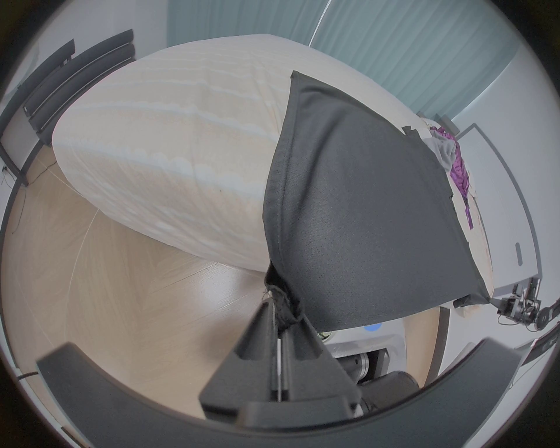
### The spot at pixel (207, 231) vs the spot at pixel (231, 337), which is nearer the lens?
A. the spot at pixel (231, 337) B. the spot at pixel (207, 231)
B

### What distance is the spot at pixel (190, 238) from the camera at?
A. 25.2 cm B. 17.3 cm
A

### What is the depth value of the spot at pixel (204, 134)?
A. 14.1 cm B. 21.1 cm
A

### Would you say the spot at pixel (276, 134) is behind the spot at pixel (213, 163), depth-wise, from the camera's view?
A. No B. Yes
B

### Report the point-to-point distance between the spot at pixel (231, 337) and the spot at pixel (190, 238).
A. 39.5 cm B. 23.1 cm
A

